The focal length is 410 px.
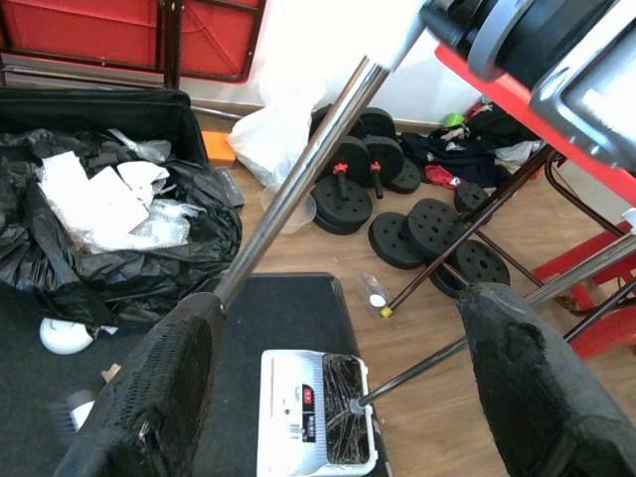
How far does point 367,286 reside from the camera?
105.0 centimetres

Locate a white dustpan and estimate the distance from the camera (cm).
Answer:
[315, 412], 80.8 cm

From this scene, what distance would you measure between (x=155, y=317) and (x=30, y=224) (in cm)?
27.1

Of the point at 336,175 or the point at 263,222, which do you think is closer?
the point at 263,222

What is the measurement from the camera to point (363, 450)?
0.76 meters

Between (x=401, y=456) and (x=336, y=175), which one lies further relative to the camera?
(x=336, y=175)

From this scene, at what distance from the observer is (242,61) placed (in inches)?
42.12

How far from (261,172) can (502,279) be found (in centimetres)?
73.6

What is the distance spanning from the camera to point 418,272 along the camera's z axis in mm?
1153

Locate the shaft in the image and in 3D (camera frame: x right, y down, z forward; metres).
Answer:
(297, 179), at (-0.018, -0.045, 0.315)

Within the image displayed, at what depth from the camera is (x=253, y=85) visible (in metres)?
1.17

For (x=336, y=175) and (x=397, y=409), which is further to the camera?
(x=336, y=175)

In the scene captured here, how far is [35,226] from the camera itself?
0.67 m

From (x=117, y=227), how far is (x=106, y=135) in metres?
0.22

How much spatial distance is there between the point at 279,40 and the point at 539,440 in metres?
1.19

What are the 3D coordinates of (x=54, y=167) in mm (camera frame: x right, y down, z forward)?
(-505, -131, 759)

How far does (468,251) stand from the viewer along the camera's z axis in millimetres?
1146

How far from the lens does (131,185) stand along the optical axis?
0.79m

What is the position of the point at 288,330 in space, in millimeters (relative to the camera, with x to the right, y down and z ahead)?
(-72, 213, 914)
